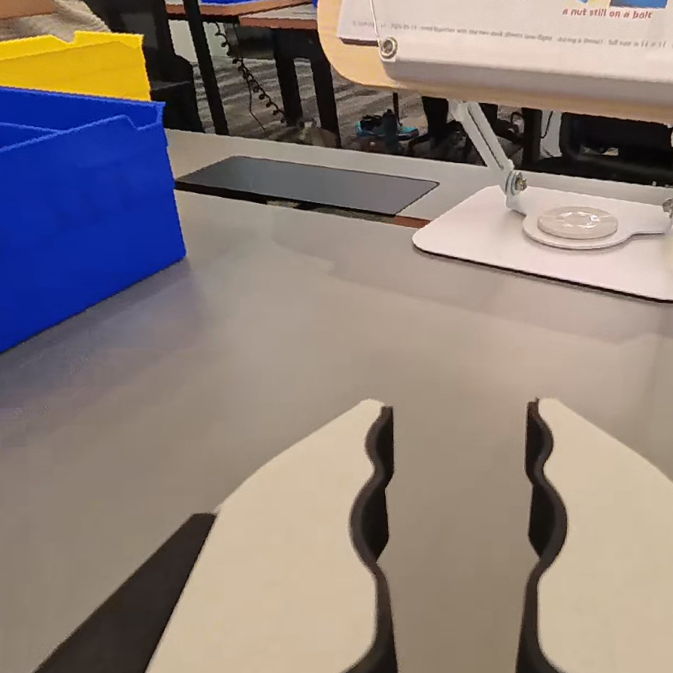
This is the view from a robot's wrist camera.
I'd like the distance from the camera to pixel (90, 415). Give it in meters. Just the number.
Answer:
0.344
Less than 0.99 m from the camera: is that where pixel (152, 141) is?
Answer:
Yep.
pixel (599, 357) further from lens than pixel (416, 647)
Answer:
Yep.
please estimate depth for pixel (396, 340)
Give it in meters. Just the number.
Answer:
0.371
